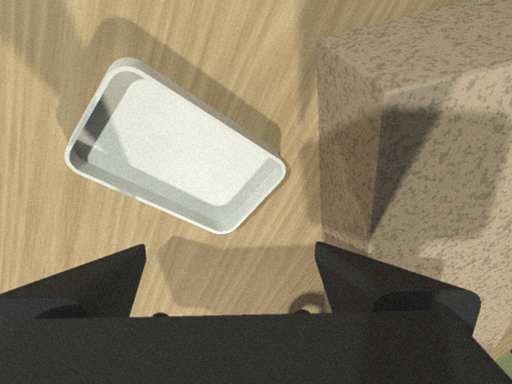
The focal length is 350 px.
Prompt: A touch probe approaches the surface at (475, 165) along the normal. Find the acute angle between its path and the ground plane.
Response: About 90 degrees.

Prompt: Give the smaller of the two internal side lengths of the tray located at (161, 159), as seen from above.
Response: About 4.6 centimetres.

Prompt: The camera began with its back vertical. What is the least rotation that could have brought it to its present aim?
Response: About 50 degrees.

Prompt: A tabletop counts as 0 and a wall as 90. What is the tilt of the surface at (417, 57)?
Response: About 90 degrees.

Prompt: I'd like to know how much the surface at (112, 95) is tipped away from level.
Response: About 0 degrees.

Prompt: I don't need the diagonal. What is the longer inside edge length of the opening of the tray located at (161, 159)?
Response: About 7.8 centimetres.

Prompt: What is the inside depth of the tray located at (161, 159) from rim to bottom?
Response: About 0.8 centimetres.

